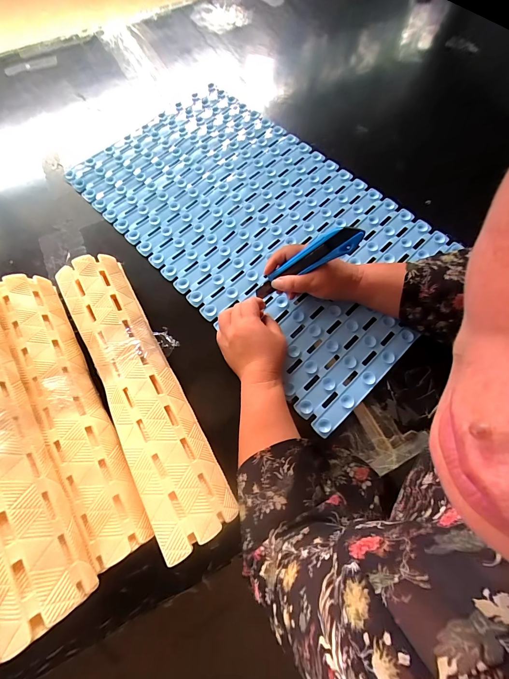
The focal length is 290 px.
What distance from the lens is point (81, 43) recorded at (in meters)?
0.894

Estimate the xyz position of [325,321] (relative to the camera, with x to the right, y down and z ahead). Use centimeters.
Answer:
(11.8, -3.0, 48.2)

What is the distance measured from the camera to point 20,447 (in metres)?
0.309

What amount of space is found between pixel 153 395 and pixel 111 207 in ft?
1.471

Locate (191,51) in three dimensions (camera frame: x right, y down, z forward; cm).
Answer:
(-29.8, -137.2, 138.4)

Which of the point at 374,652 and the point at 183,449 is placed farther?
the point at 183,449

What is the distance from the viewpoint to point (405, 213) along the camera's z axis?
0.564 m

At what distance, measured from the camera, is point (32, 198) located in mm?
627

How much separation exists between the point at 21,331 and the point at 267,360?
344mm

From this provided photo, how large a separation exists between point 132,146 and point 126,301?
503 millimetres

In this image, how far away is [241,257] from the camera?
0.548 metres

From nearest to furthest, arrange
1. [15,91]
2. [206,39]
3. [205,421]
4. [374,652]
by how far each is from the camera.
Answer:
[374,652] < [205,421] < [15,91] < [206,39]

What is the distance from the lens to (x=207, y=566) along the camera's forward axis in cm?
37.6

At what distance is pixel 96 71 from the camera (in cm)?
86.1

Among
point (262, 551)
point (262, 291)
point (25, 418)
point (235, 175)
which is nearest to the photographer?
point (262, 551)

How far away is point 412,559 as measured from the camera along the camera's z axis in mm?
166

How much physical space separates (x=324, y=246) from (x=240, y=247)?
0.691ft

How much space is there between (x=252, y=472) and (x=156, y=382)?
0.166 m

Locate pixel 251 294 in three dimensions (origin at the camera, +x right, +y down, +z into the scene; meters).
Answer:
(-0.005, -0.079, 0.514)

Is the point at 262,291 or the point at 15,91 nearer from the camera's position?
the point at 262,291

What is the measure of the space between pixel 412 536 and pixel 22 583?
32.4 centimetres

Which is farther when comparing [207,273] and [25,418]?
[207,273]

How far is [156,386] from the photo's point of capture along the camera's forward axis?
0.378 meters
